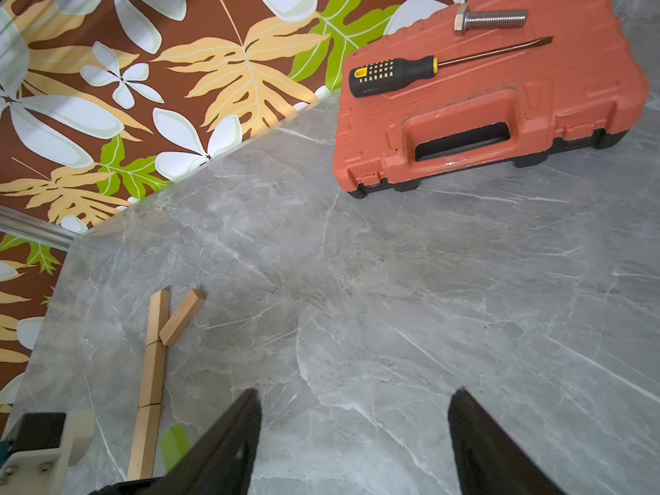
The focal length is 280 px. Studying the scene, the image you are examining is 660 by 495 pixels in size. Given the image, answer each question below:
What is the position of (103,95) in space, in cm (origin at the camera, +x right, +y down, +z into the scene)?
(-35.9, -22.6, 47.4)

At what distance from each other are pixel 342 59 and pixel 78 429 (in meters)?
0.514

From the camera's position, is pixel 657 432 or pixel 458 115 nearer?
pixel 657 432

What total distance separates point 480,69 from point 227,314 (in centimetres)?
39.5

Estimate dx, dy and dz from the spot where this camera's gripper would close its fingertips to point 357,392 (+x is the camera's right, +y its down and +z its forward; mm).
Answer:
(19, 80, 171)

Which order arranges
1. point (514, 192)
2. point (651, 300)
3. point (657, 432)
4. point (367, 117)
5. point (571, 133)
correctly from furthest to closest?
point (367, 117) > point (514, 192) > point (571, 133) > point (651, 300) > point (657, 432)

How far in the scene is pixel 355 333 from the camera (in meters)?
0.287

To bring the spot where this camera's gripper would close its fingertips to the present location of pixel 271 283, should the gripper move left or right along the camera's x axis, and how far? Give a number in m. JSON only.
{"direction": "left", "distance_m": 0.083}

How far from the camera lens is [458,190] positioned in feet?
0.941

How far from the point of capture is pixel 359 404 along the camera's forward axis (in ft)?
0.859

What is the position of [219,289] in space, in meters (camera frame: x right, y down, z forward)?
(-0.155, 0.056, 0.413)

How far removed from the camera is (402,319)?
0.269m

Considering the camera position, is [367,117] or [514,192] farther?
[367,117]

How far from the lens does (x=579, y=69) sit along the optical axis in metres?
0.210

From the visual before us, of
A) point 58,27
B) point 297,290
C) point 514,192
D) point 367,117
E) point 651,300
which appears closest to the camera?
point 651,300

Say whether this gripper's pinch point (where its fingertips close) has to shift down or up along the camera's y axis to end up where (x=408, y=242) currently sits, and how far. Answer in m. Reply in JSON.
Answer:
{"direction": "up", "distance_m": 0.055}

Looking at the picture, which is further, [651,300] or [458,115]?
[458,115]

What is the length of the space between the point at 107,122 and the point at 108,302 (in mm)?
299

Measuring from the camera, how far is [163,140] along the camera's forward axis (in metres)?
0.554

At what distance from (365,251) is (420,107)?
0.151m

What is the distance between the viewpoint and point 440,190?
0.972 ft

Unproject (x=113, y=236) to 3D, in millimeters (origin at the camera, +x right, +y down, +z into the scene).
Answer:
(-459, -23, 636)

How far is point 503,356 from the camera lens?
0.218 metres

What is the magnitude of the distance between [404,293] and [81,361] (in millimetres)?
574

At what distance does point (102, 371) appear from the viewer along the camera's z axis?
1.563 ft

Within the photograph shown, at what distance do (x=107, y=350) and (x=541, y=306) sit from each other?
2.025 ft

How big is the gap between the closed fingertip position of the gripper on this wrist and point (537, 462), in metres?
0.191
